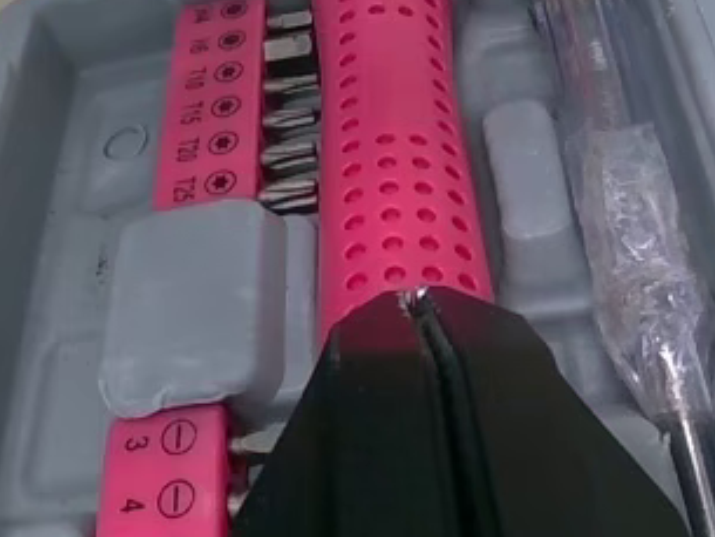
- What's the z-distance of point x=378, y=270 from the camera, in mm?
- The range from the camera to point x=378, y=270 is 115 mm.
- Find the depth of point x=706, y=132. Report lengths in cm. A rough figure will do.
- Looking through the camera, point x=706, y=132 is about 12 cm away.
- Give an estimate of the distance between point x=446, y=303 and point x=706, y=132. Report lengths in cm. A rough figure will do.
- The vector from point x=446, y=303 to point x=706, y=132 has a length of 5 cm.
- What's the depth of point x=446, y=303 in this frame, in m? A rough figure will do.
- Along the camera's viewing axis, point x=446, y=303 is 0.10 m out.
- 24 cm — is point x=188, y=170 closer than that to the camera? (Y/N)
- Y
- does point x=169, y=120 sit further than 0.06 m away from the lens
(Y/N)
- Y
